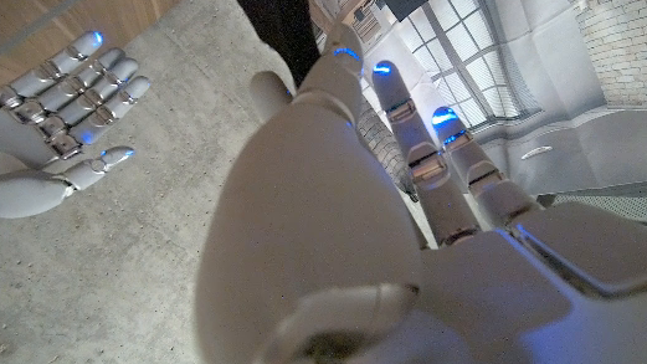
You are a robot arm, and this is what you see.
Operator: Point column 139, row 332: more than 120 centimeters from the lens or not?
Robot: No
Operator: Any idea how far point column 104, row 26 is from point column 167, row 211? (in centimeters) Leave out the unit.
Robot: 37.0
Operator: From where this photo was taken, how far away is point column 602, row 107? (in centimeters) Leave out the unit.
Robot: 37.1
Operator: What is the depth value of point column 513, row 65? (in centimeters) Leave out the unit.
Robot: 39.3
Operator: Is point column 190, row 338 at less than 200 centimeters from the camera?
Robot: Yes
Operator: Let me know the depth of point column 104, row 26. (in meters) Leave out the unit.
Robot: 0.563
